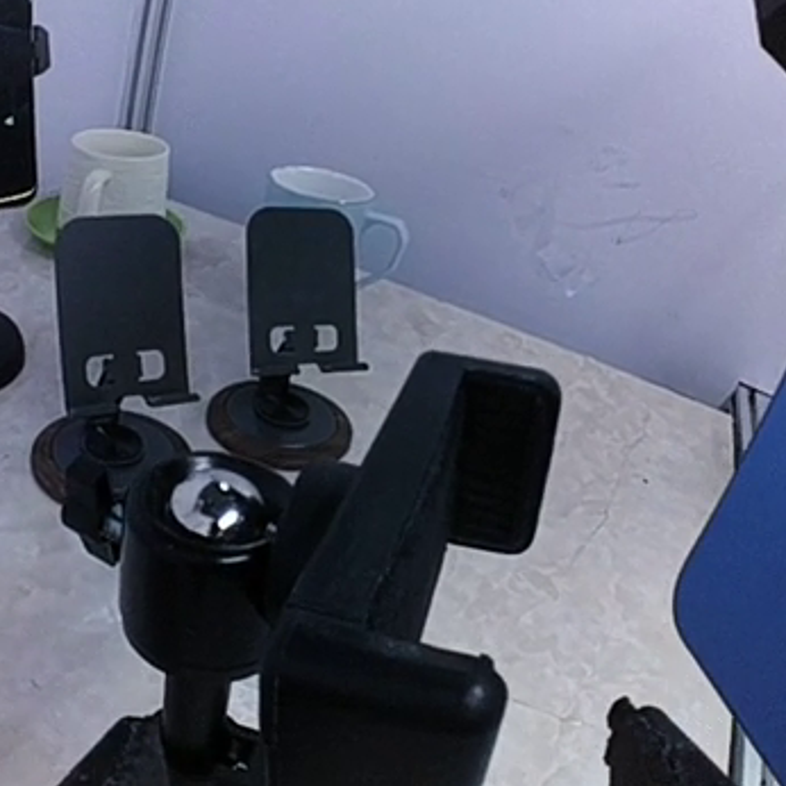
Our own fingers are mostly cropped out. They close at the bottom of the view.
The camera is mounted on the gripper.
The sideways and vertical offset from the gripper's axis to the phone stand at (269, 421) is 0.068 m left and 0.168 m down.
